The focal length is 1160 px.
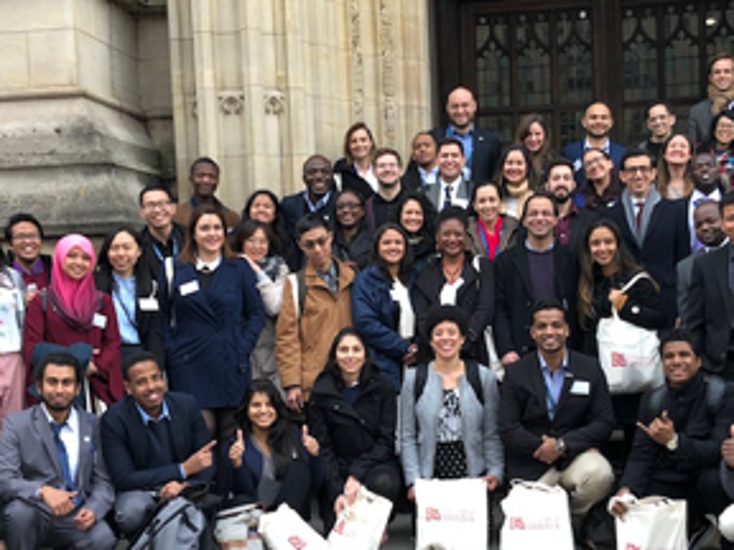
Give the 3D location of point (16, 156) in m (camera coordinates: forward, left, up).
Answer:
(9.02, 2.66, 0.89)

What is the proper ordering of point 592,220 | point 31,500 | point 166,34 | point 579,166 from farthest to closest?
point 166,34 > point 579,166 > point 592,220 > point 31,500

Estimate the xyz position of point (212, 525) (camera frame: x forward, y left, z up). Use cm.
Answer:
(594, 79, -130)

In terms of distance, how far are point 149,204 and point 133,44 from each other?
11.8ft

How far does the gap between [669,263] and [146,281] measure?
10.7 ft

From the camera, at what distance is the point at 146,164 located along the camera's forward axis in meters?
9.85

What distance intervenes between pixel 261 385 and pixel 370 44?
4.60 m

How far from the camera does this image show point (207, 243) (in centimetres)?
707

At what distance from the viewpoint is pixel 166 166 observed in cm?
1022

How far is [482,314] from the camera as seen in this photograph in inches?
279

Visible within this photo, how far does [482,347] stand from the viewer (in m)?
7.22

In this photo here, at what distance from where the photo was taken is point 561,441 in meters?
6.44

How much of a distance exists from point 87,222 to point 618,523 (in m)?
4.83

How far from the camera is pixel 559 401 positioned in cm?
656

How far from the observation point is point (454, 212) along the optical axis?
7.15 m

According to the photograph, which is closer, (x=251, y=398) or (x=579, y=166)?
(x=251, y=398)

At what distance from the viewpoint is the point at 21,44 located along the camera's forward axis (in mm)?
9253

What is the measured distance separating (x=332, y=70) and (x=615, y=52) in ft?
14.3

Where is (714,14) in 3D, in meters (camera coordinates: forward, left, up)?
(12.93, -3.87, 2.89)

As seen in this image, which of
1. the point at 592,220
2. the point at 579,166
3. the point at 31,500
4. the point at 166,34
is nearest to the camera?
the point at 31,500

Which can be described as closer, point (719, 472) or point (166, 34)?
point (719, 472)

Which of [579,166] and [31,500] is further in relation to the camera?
[579,166]

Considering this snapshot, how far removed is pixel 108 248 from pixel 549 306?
2.65m
